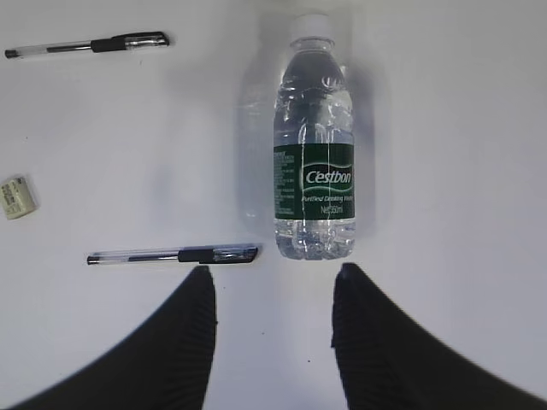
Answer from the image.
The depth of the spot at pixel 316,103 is two hundred ninety millimetres.
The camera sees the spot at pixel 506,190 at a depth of three hundred twenty-four millimetres.
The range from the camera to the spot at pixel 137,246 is three hundred sixty-nine millimetres.
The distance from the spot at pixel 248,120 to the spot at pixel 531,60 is two hundred twenty-two millimetres.
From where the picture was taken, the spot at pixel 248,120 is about three hundred fifty-two millimetres away.
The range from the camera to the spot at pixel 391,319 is eighty-seven millimetres.
